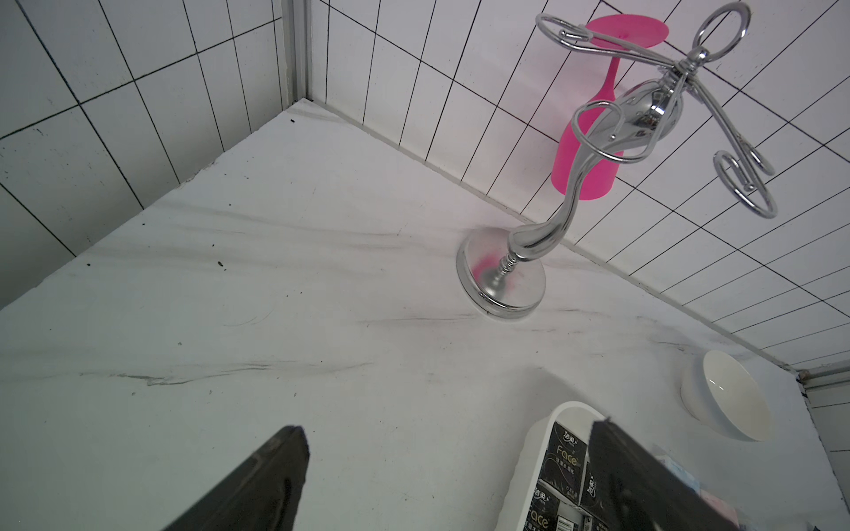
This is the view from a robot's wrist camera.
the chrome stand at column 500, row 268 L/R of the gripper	Right
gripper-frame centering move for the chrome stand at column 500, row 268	Right 3.7 inches, then down 4.5 inches
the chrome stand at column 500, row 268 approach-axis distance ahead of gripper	13.2 inches
